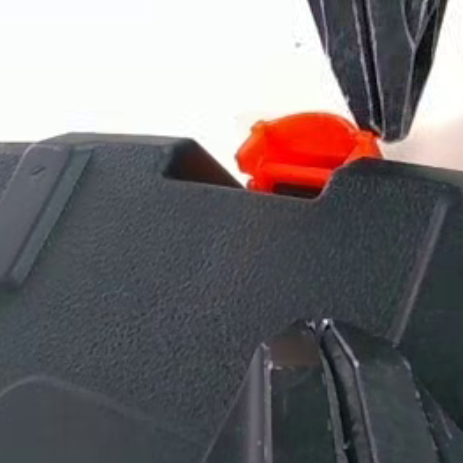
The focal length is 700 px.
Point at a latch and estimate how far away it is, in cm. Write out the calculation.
Location: (298, 150)
Edges: (236, 153), (381, 153)
Size in pixels = 381 - 236 = 145 px
True size ≈ 2.9 cm
Distance from the camera = focal length * true size / size in pixels = 700 * 2.9 / 145 = 14.0 cm
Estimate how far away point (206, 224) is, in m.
0.130
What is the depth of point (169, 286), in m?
0.126
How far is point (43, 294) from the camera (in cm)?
13.7
